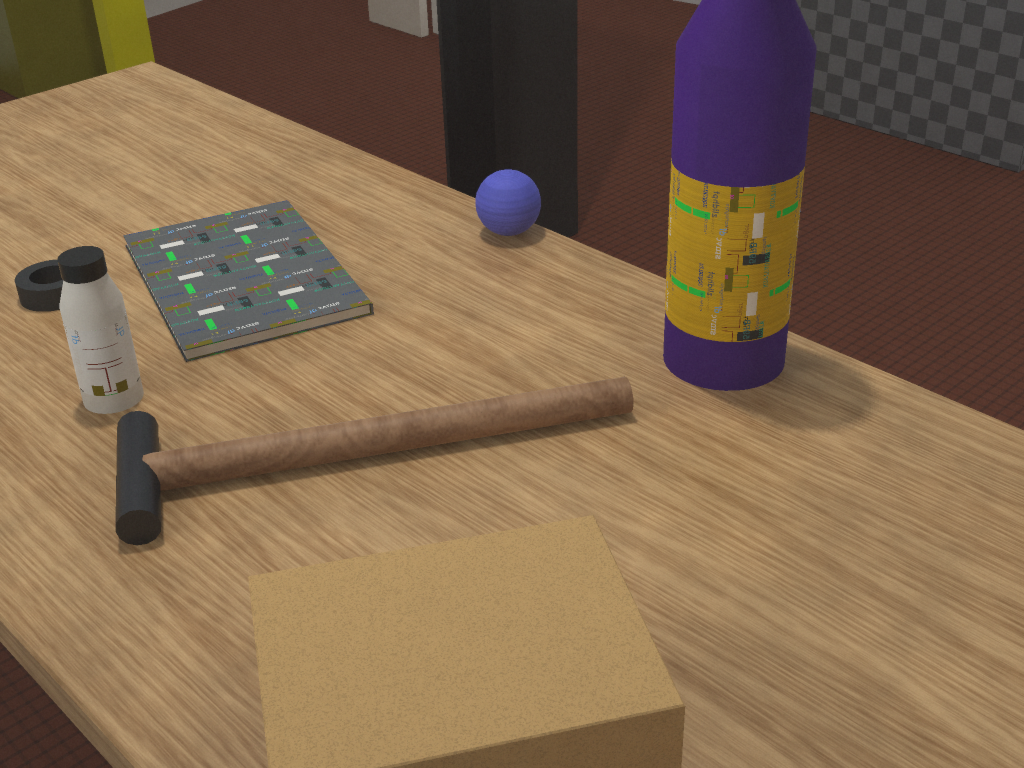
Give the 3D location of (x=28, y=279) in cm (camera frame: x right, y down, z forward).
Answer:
(-39.0, -8.4, 103.6)

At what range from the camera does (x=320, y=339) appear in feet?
3.215

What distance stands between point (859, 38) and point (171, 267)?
8.446 feet

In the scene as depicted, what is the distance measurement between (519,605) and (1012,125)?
109.52 inches

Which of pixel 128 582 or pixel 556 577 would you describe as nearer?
pixel 556 577

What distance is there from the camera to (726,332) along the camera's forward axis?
2.883ft

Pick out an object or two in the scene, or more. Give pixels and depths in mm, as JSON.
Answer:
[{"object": "hammer", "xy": [332, 444], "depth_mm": 829}, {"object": "bottle", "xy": [98, 332], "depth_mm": 868}]

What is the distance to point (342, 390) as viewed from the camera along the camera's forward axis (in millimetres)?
919

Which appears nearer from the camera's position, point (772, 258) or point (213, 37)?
point (772, 258)

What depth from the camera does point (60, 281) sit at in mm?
1031

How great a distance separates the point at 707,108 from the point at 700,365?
0.187m

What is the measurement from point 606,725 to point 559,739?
2.1cm

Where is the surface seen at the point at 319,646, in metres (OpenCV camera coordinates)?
(-0.088, 0.120, 0.587)

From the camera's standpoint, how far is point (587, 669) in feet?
1.872

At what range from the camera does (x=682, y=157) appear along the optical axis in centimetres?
83.5

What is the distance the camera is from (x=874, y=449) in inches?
33.09

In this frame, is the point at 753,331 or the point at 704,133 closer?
the point at 704,133

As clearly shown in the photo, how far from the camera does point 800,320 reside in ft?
8.240
